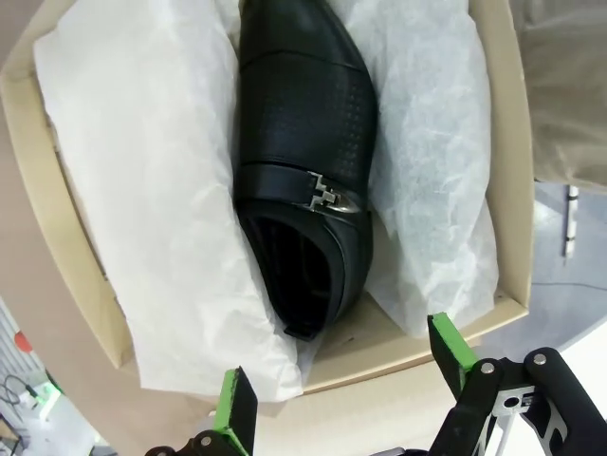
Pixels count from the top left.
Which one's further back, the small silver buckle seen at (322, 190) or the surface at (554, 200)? The surface at (554, 200)
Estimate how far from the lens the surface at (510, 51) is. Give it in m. 0.185 m
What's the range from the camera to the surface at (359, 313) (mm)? 306 mm
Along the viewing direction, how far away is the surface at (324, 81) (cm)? 18.4 cm
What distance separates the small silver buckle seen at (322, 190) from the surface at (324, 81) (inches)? 2.5 in
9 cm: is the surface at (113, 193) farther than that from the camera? Yes
